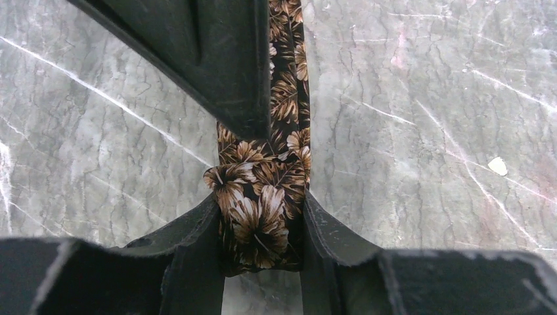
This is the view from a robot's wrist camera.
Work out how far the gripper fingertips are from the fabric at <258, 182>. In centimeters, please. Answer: Around 2.8 cm
